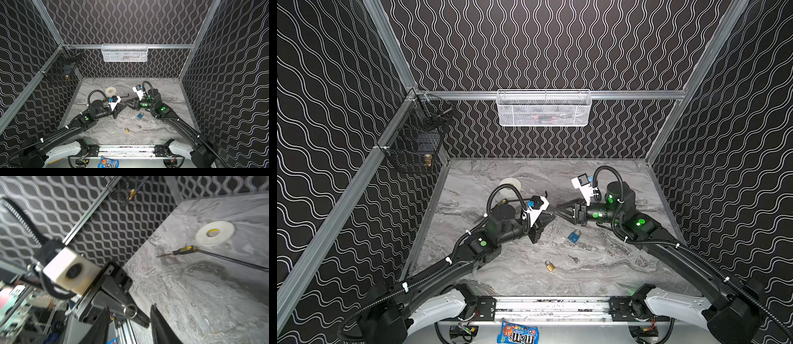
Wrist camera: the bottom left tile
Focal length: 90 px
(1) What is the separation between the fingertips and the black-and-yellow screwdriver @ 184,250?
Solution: ~0.403 meters
